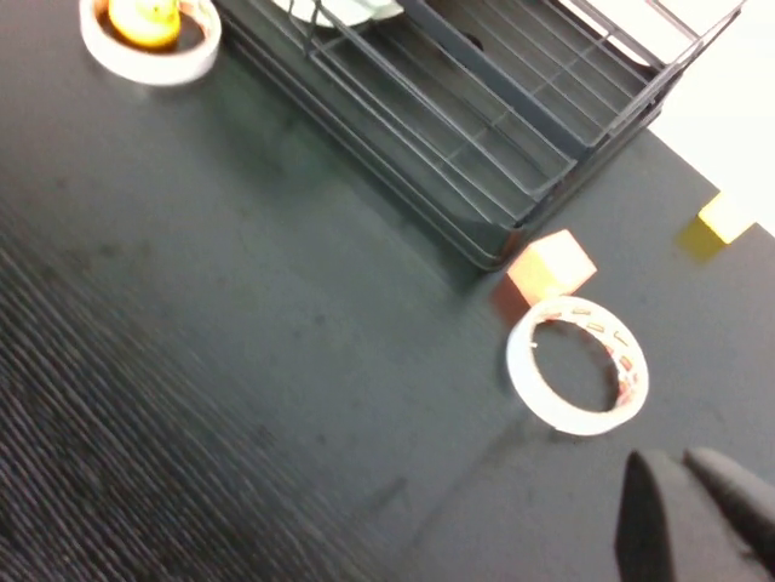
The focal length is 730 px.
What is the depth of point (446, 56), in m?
0.613
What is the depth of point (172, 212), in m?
0.464
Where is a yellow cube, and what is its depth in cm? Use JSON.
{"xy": [723, 218], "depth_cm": 62.7}
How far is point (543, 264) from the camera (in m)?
0.501
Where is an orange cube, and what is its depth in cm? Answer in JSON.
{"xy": [547, 268], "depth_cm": 50.0}
